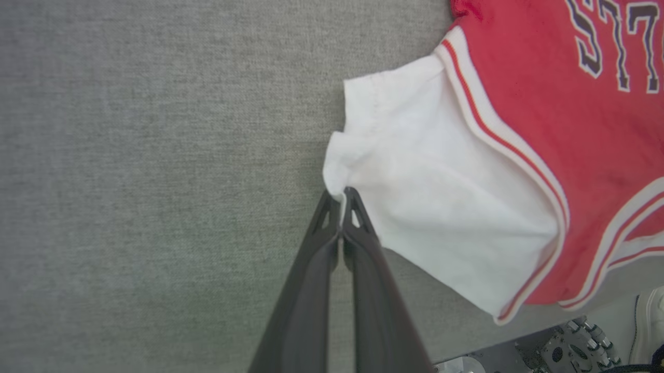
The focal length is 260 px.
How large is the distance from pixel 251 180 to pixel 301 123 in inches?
1.32

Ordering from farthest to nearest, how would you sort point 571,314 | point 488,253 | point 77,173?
point 571,314 > point 488,253 > point 77,173

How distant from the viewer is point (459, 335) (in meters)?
0.147

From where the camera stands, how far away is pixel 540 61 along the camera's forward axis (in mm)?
134

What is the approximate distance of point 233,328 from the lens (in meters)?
0.115

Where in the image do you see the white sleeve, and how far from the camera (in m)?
[415, 197], 0.114 m

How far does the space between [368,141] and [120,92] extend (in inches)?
4.04

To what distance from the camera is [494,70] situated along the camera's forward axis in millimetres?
125

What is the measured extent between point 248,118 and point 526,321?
0.212 metres

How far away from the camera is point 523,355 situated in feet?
1.294

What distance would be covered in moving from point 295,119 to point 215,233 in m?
0.061

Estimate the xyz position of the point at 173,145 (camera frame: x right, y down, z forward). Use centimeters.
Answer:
(-6.5, -1.4, 10.3)

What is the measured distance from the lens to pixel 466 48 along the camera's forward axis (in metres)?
0.117

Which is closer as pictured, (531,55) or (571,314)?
(531,55)

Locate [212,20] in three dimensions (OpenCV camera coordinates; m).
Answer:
(-0.050, -0.066, 0.104)

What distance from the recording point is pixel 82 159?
3.80 inches

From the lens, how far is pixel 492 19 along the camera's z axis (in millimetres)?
125

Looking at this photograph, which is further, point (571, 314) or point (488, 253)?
point (571, 314)
